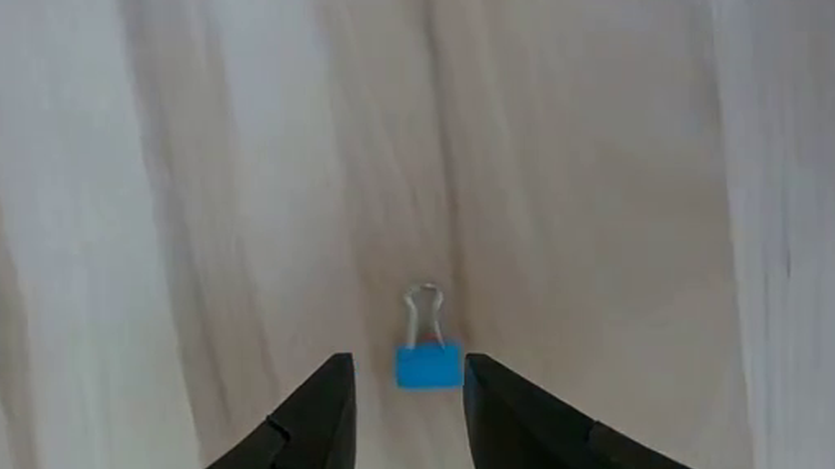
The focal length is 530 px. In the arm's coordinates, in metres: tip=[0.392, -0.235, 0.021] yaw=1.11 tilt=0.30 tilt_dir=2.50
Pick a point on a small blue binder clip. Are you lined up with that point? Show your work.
Small blue binder clip: at (428, 368)
Going straight down, the gripper lands at: (402, 355)
Offset right in the picture ≈ 0.006 m
Offset up in the picture ≈ -0.003 m
Picture right, in the arm's axes = (cos(yaw), sin(yaw)) = (cos(1.11), sin(1.11)) = (0.445, 0.896)
Picture up, in the arm's axes = (-sin(yaw), cos(yaw)) = (-0.896, 0.445)
Move = offset right × picture right + offset up × picture up = 0.006 × (0.445, 0.896) + (-0.003) × (-0.896, 0.445) = (0.005, 0.004) m
Goal = tip + move = (0.392, -0.235) + (0.005, 0.004) = (0.397, -0.231) m
Distance to move = √(0.005² + 0.004²) = 0.006 m
Lined up (within 0.02 m)? 0.006 < 0.02, so yes
